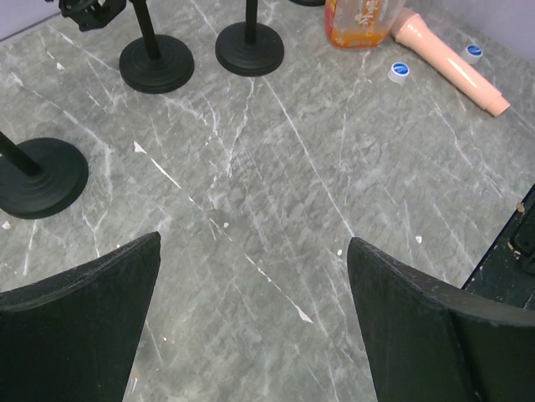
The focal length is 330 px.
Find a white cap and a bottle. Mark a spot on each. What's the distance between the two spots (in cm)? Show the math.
White cap: pixel (398, 73), depth ~ 51.5 cm
Bottle: pixel (357, 24), depth ~ 49.6 cm
Difference across the image ~ 9.7 cm
Depth difference = 51.5 - 49.6 = 1.9 cm
Straight-line distance = sqrt(difference across the image**2 + depth difference**2) = sqrt(9.7**2 + 1.9**2) = 9.9 cm
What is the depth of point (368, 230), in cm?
41.4
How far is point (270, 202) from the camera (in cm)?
41.9
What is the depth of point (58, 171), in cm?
40.0
